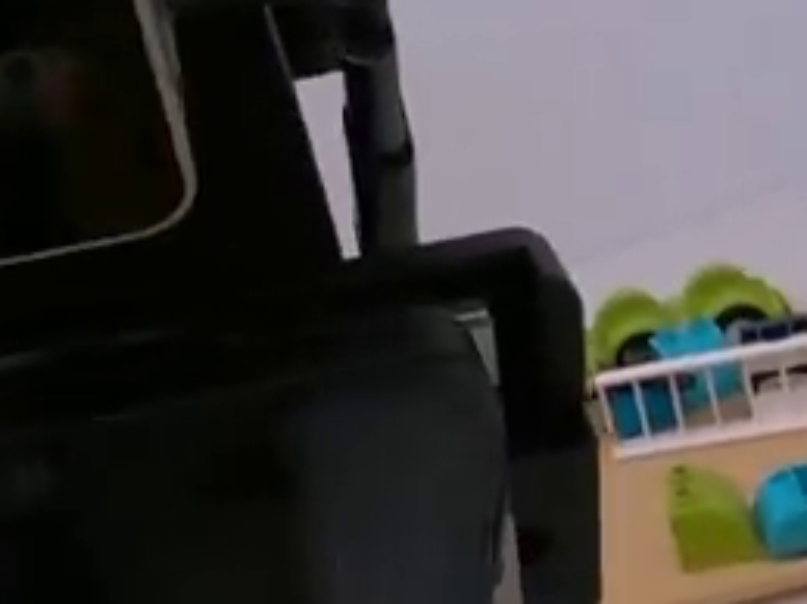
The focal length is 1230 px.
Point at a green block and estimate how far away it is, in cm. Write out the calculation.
Position in the image: (711, 515)
Edges: (699, 469), (723, 566)
Span in the image = √((723 - 699)² + (566 - 469)²) = 100 px
Real span ≈ 4.0 cm
Distance = focal length × real span / span in the image = 1230 × 4.0 / 100 = 49.2 cm
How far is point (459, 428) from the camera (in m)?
0.121
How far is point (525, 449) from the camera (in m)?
0.153
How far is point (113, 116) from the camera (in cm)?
10.7
